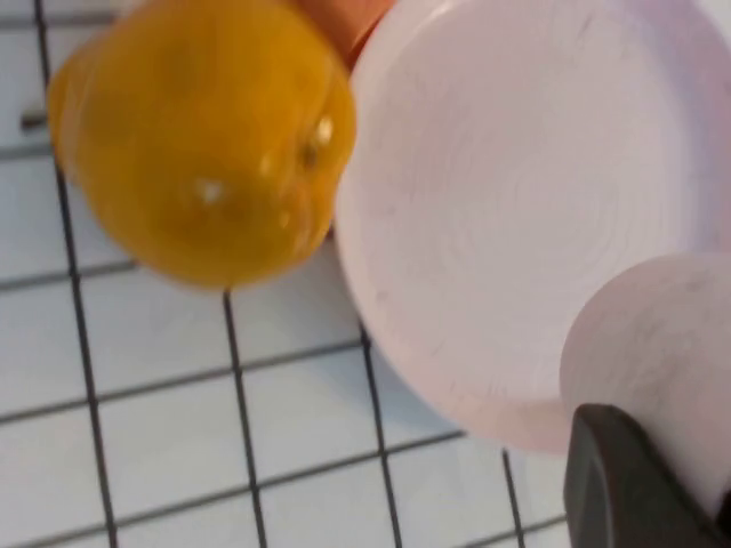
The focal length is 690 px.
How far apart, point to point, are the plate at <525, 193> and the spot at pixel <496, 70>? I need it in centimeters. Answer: ~5.6 cm
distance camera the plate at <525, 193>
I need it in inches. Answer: 12.1 in from the camera.
